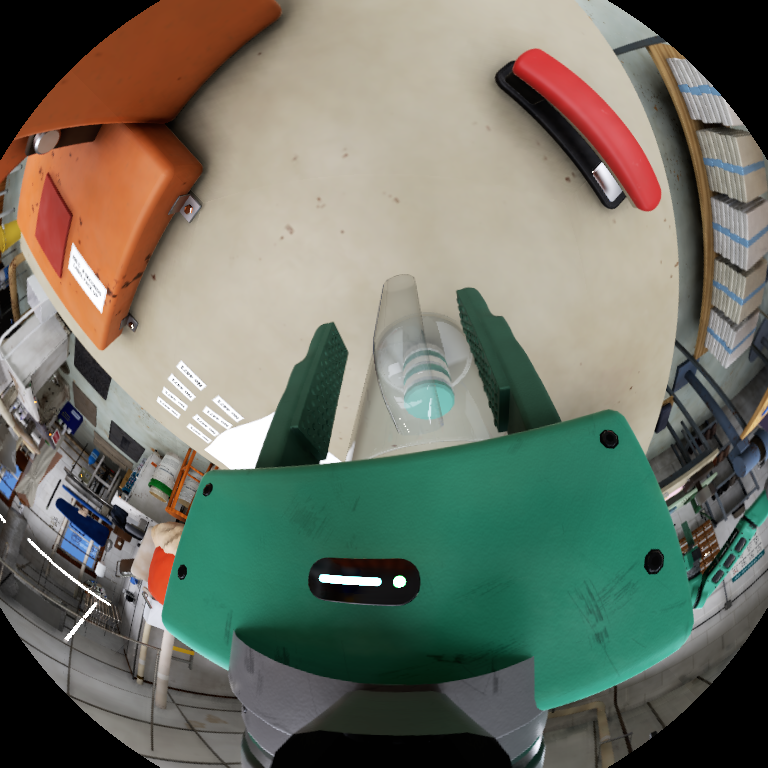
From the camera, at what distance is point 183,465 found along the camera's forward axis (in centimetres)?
190.8

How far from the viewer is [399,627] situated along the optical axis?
0.027 metres

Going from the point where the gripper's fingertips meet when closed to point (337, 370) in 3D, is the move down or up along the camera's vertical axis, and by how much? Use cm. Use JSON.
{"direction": "down", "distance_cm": 3.0}

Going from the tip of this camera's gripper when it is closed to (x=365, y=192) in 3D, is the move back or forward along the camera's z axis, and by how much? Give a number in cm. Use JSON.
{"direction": "forward", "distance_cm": 2.2}

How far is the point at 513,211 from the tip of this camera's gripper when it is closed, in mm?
138

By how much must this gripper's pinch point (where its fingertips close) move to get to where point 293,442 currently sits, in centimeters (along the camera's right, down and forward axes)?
(-3.9, 5.7, -5.5)

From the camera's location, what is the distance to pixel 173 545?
1292 mm

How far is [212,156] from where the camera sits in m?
0.131

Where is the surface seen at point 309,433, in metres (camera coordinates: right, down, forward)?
(-0.026, 0.017, 0.091)

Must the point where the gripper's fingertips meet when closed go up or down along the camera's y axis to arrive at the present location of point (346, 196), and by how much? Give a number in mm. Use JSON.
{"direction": "up", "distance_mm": 104}

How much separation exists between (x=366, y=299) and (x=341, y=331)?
41 millimetres

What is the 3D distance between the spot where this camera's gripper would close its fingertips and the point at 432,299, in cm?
9.3

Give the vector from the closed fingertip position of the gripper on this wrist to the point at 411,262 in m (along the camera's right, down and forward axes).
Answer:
(0.014, -0.061, 0.058)

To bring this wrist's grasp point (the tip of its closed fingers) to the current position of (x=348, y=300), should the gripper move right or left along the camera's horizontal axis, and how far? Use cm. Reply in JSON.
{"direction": "left", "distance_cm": 3.9}

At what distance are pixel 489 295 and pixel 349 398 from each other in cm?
18.4

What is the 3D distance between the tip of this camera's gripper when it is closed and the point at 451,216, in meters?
0.106

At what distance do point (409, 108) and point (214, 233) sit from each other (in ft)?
0.622

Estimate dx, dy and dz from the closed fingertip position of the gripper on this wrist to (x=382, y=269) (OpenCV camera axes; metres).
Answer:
(-0.009, -0.057, 0.064)

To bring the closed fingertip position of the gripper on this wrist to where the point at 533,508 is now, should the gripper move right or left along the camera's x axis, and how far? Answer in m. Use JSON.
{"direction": "right", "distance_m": 0.016}

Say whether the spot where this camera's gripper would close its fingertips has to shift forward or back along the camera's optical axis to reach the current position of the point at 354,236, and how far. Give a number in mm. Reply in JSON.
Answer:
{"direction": "forward", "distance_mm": 46}
